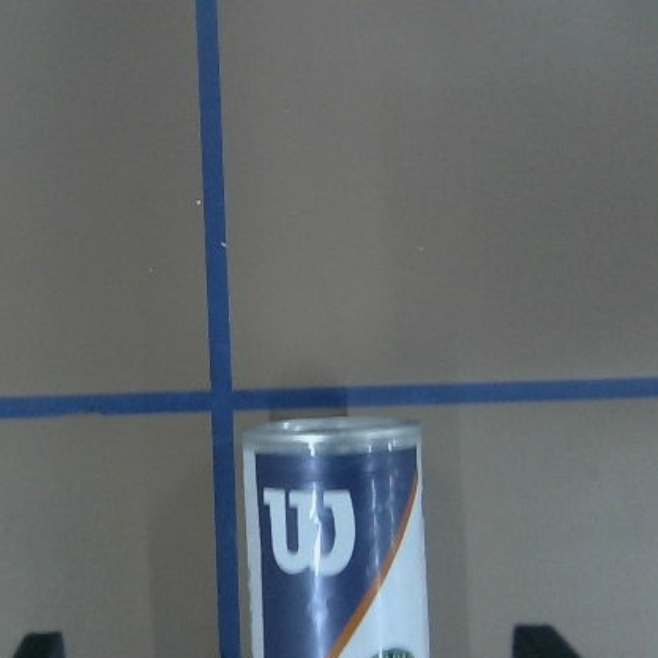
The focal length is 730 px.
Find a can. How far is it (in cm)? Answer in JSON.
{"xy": [332, 485], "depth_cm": 26.5}
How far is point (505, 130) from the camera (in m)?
0.350
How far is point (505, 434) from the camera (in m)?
0.349
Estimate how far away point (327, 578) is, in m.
0.268
